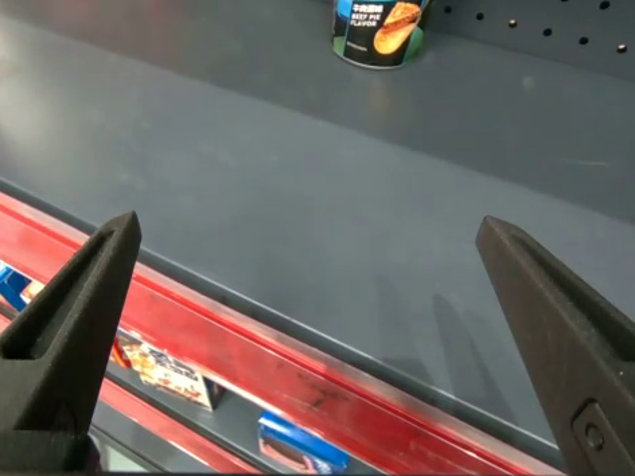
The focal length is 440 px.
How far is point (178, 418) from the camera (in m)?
0.56
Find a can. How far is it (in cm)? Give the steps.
Position in the image: (377, 24)
Edges: (332, 34), (423, 34)
Apparent size = 423 - 332 = 91 px
True size ≈ 6.6 cm
Distance from the camera = focal length * true size / apparent size = 440 * 6.6 / 91 = 31.9 cm
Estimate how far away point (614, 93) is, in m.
0.33
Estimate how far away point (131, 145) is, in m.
0.27
